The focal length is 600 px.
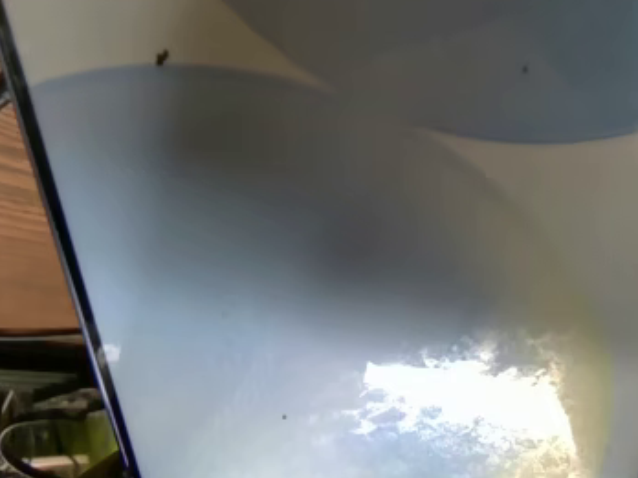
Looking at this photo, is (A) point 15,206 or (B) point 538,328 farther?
(A) point 15,206

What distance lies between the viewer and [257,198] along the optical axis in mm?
68

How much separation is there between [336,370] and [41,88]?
0.149 feet

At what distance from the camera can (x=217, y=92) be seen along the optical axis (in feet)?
0.208

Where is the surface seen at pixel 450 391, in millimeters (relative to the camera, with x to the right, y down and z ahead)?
(17, 20, 74)

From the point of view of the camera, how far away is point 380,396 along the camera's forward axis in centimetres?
7.7

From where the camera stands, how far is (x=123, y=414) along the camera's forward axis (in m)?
0.084

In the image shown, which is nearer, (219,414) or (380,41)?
(380,41)

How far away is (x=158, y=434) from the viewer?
8.4 centimetres

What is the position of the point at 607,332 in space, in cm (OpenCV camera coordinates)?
(3.5, 1.1, 6.7)

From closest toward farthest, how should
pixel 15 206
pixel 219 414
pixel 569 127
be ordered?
1. pixel 569 127
2. pixel 219 414
3. pixel 15 206

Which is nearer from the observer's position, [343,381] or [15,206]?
[343,381]

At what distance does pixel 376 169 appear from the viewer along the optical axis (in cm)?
6.4

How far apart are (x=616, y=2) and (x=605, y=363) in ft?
0.135

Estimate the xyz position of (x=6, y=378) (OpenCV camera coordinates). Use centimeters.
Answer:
(-19.0, 8.6, 38.8)

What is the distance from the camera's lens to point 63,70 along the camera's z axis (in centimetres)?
6.5

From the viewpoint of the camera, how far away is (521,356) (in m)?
0.070

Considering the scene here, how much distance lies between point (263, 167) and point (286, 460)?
0.140 ft

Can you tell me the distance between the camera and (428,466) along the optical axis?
8.0 cm

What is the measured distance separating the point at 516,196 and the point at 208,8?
0.119 ft

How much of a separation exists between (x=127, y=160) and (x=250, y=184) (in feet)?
0.044

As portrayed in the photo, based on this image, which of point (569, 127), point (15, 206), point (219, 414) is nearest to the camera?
point (569, 127)
